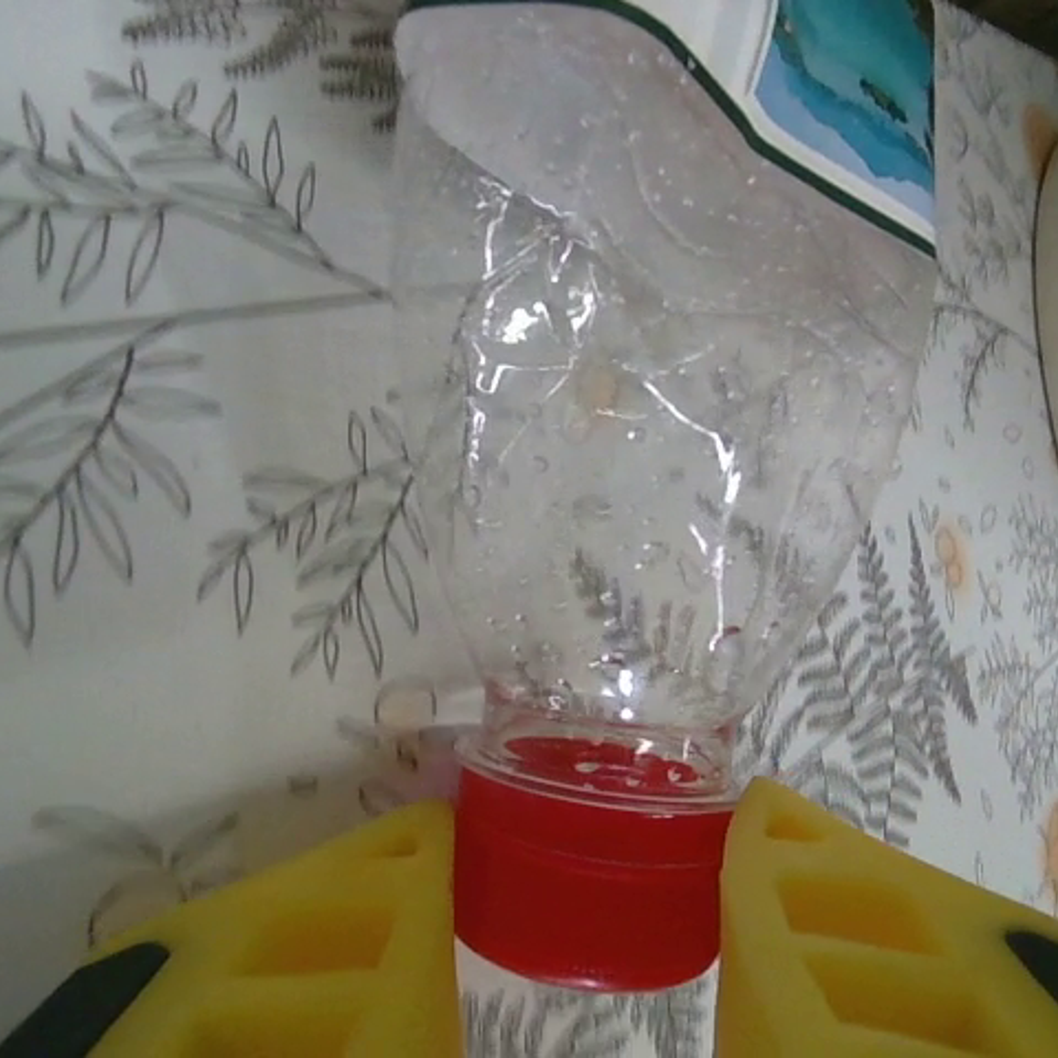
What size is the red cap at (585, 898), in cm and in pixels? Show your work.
Actual size ≈ 2.2 cm
Endpoints: (578, 985), (599, 744)
Size in the image = √((599 - 578)² + (985 - 744)²) = 242 px
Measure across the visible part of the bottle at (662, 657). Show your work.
Actual size ≈ 9.6 cm
Endpoints: (662, 49), (662, 986)
Size in the image = 986 - 49 = 937 px
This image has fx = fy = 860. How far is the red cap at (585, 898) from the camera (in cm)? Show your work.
Depth = focal length · actual size / size in the image = 860 · 2.2 / 242 = 7.8 cm
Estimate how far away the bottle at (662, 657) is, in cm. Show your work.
Depth = focal length · actual size / size in the image = 860 · 9.6 / 937 = 8.8 cm
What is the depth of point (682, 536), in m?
0.096
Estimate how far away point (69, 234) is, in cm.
8.6
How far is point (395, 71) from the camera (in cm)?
11.4
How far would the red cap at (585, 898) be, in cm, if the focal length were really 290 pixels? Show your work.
Depth = focal length · actual size / size in the image = 290 · 2.2 / 242 = 2.6 cm
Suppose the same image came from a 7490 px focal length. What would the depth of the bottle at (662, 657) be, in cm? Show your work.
Depth = focal length · actual size / size in the image = 7490 · 9.6 / 937 = 76.7 cm
